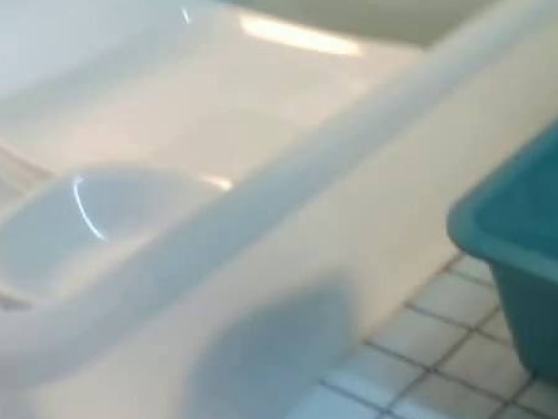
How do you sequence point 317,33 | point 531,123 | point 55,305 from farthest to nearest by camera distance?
1. point 317,33
2. point 531,123
3. point 55,305

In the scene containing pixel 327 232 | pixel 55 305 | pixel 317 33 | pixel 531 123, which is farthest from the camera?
pixel 317 33

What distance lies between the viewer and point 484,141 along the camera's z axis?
63.6 centimetres

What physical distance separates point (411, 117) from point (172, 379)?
0.538 feet

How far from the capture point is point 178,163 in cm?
72.9

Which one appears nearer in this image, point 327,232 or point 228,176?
point 327,232

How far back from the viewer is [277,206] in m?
0.469

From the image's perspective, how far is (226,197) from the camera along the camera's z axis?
46.3cm

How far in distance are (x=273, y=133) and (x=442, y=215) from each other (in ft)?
0.535

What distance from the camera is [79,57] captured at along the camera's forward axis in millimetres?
856

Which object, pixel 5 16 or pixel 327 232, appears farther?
pixel 5 16

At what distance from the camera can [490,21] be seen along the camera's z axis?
58.4 cm

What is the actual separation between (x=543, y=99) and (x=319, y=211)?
232 mm

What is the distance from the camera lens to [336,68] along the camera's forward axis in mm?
815

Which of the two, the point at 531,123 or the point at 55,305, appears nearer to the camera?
the point at 55,305

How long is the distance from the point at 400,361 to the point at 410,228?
0.070 m

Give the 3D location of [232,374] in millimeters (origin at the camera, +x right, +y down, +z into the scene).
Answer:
(-20, 73, 509)

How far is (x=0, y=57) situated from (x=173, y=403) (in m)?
0.403

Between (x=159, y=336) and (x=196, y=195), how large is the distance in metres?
0.160

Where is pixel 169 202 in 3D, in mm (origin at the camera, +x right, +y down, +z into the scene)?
(-56, -3, 610)

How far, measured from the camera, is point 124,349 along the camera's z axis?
0.443 meters

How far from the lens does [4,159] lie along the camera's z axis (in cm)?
75.4

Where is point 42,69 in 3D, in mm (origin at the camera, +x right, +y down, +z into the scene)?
(-163, -97, 836)
